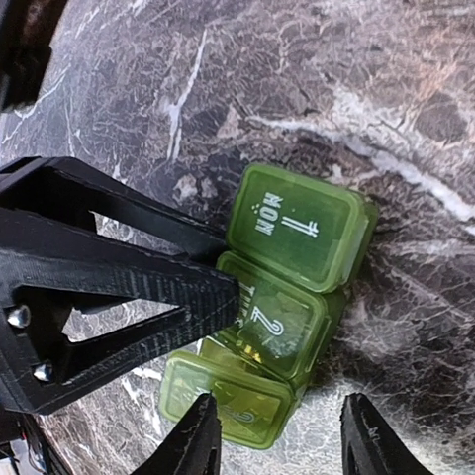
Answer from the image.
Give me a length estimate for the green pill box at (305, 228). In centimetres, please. Around 4.3 centimetres long.
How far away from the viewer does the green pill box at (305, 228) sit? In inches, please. The depth is 3.7 inches.
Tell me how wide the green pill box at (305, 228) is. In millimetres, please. About 29 millimetres across.
